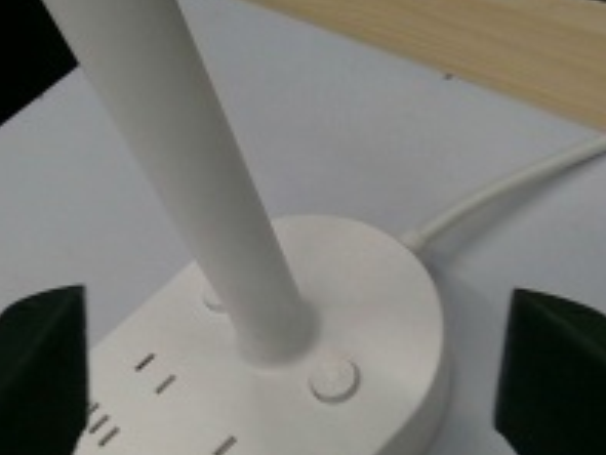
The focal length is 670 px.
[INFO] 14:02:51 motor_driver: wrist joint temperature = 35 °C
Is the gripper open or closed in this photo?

The gripper is open.

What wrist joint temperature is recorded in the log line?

The recorded wrist joint temperature is 35 °C.

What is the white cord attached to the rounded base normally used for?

Supplying electrical power

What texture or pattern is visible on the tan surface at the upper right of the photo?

The tan surface displays a pattern of fine, wood-like grain lines.

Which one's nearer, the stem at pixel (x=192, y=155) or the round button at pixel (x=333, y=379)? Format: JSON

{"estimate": "stem"}

